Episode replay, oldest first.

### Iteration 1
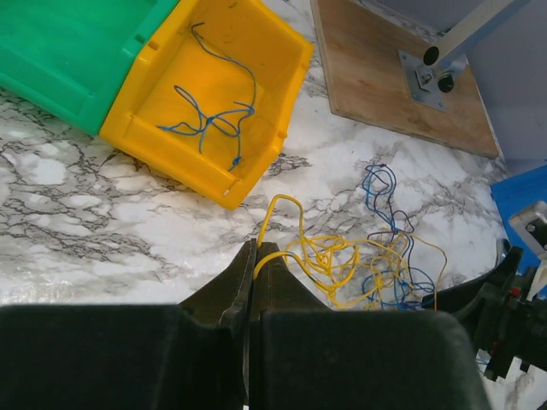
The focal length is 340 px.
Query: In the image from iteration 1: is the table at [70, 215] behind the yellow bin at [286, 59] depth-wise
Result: No
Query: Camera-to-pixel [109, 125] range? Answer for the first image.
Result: 23.9 cm

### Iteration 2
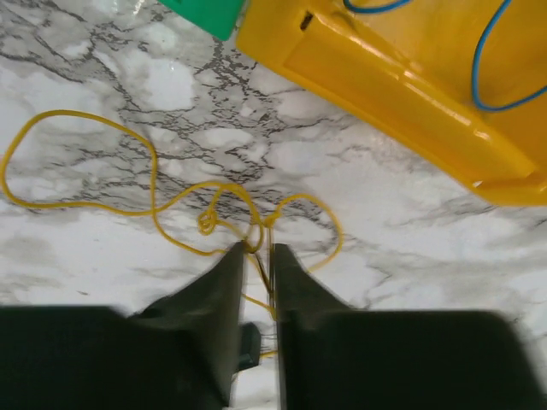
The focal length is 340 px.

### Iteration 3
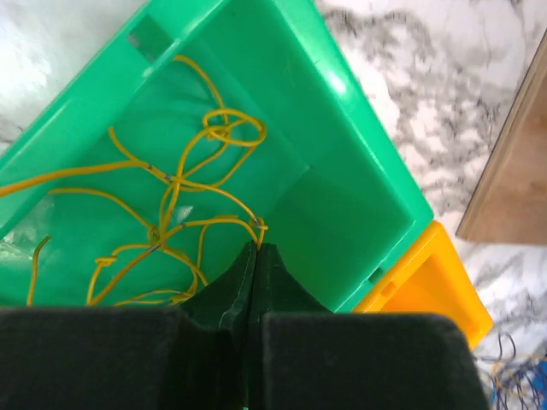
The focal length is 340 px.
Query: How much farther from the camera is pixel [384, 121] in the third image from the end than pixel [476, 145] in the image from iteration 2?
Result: 37.7 cm
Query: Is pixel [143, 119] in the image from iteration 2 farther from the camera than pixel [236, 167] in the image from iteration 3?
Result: No
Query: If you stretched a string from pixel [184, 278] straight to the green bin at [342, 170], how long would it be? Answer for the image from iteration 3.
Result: 10.3 cm
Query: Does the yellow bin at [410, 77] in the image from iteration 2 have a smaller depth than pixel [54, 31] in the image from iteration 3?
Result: Yes
